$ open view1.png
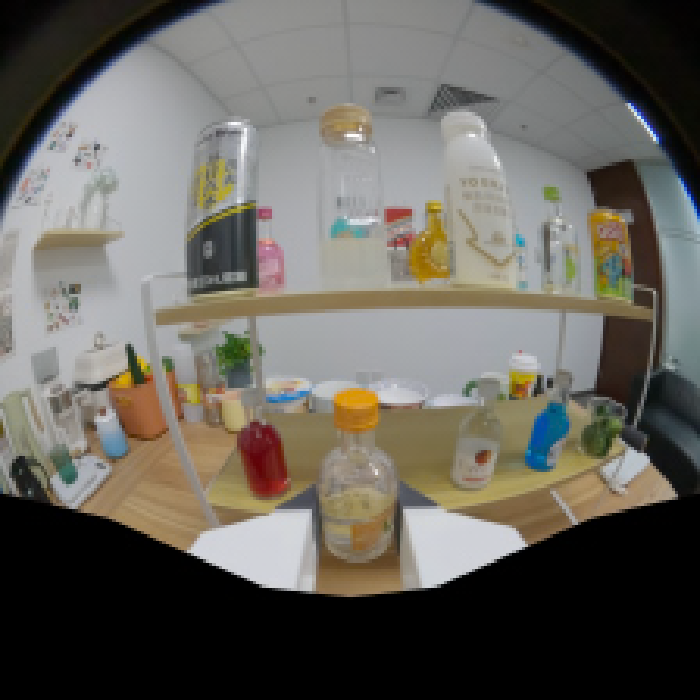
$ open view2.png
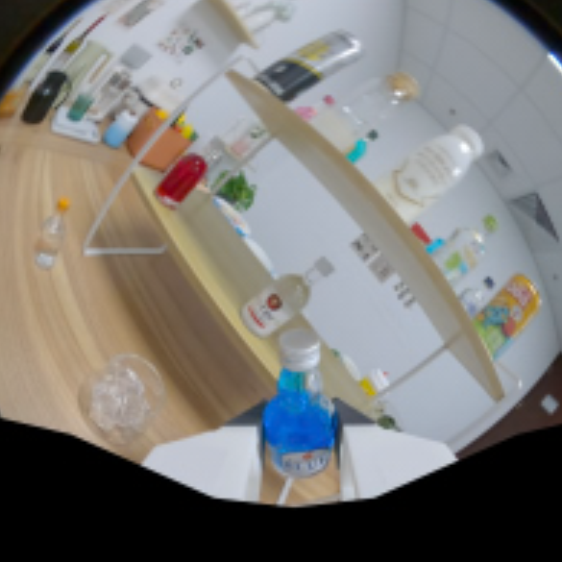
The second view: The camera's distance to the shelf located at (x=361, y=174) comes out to 18.2 centimetres.
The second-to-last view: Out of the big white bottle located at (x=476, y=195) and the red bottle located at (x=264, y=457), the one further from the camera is the red bottle.
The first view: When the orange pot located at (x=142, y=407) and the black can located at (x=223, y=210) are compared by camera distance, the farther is the orange pot.
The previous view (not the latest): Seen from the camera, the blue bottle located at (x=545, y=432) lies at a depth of 19.8 centimetres.
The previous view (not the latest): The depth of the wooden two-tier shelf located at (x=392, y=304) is 14.7 centimetres.
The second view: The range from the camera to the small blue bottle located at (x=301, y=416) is 9.4 centimetres.
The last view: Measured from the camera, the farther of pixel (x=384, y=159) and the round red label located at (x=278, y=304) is pixel (x=384, y=159).
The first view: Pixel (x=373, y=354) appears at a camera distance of 208.8 centimetres.
